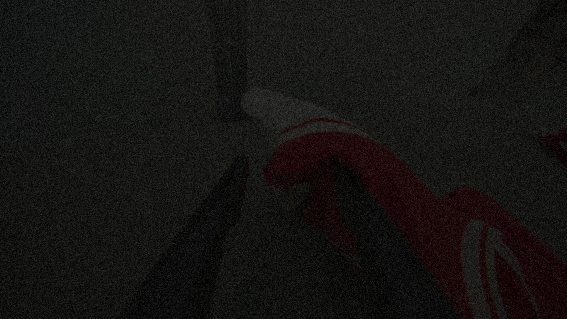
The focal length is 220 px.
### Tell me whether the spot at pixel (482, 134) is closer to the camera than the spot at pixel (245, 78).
Yes

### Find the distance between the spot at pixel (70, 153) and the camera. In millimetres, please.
219 mm

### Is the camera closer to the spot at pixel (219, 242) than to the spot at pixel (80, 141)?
Yes

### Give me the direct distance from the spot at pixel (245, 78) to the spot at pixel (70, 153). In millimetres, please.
389 mm

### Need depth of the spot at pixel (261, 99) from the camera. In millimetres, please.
134 mm

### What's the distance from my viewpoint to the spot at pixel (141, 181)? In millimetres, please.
196 mm

